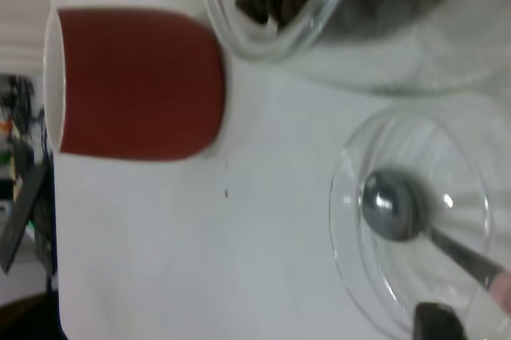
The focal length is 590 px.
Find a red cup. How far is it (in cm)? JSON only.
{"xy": [134, 76], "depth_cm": 31.1}
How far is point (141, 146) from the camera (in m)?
0.330
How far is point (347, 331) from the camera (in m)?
0.249
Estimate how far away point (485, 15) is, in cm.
17.8
